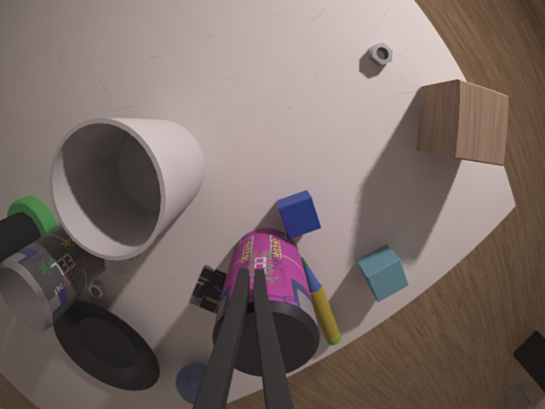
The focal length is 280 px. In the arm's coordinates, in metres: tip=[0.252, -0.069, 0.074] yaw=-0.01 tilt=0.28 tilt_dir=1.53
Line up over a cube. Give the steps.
Cube: at (299, 214)
Going straight down, the gripper lands at: (257, 215)
Error right in the picture ≈ 0.035 m
Error up in the picture ≈ 0.010 m
Picture right, in the arm's axes = (cos(yaw), sin(yaw)) = (cos(-0.01), sin(-0.01)) = (1.000, -0.010)
Picture up, in the arm's axes = (-sin(yaw), cos(yaw)) = (0.010, 1.000)
Move = error right × picture right + error up × picture up = 0.035 × (1.000, -0.010) + 0.010 × (0.010, 1.000) = (0.035, 0.010) m
Target = tip + move = (0.252, -0.069) + (0.035, 0.010) = (0.287, -0.059) m
Distance to move = √(0.035² + 0.010²) = 0.036 m
Lined up to begin with (within 0.02 m)? 0.036 ≥ 0.02, so no
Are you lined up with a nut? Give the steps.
Nut: at (384, 50)
Going straight down, the gripper lands at: (257, 215)
Error right in the picture ≈ 0.114 m
Error up in the picture ≈ 0.157 m
Picture right, in the arm's axes = (cos(yaw), sin(yaw)) = (cos(-0.01), sin(-0.01)) = (1.000, -0.010)
Picture up, in the arm's axes = (-sin(yaw), cos(yaw)) = (0.010, 1.000)
Move = error right × picture right + error up × picture up = 0.114 × (1.000, -0.010) + 0.157 × (0.010, 1.000) = (0.116, 0.156) m
Target = tip + move = (0.252, -0.069) + (0.116, 0.156) = (0.368, 0.087) m
Distance to move = √(0.116² + 0.156²) = 0.194 m
Lined up (within 0.02 m)? 0.194 ≥ 0.02, so no
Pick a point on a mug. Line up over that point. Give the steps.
Mug: at (123, 184)
Going straight down, the gripper lands at: (257, 215)
Error right in the picture ≈ -0.130 m
Error up in the picture ≈ 0.032 m
Picture right, in the arm's axes = (cos(yaw), sin(yaw)) = (cos(-0.01), sin(-0.01)) = (1.000, -0.010)
Picture up, in the arm's axes = (-sin(yaw), cos(yaw)) = (0.010, 1.000)
Move = error right × picture right + error up × picture up = -0.130 × (1.000, -0.010) + 0.032 × (0.010, 1.000) = (-0.130, 0.033) m
Target = tip + move = (0.252, -0.069) + (-0.130, 0.033) = (0.122, -0.036) m
Distance to move = √((-0.130)² + 0.033²) = 0.134 m
Lined up to begin with (within 0.02 m)? 0.134 ≥ 0.02, so no
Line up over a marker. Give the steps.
Marker: at (322, 308)
Going straight down, the gripper lands at: (257, 215)
Error right in the picture ≈ 0.064 m
Error up in the picture ≈ -0.093 m
Picture right, in the arm's axes = (cos(yaw), sin(yaw)) = (cos(-0.01), sin(-0.01)) = (1.000, -0.010)
Picture up, in the arm's axes = (-sin(yaw), cos(yaw)) = (0.010, 1.000)
Move = error right × picture right + error up × picture up = 0.064 × (1.000, -0.010) + (-0.093) × (0.010, 1.000) = (0.063, -0.094) m
Target = tip + move = (0.252, -0.069) + (0.063, -0.094) = (0.315, -0.163) m
Distance to move = √(0.063² + (-0.094)²) = 0.113 m
Lined up to begin with (within 0.02 m)? 0.113 ≥ 0.02, so no
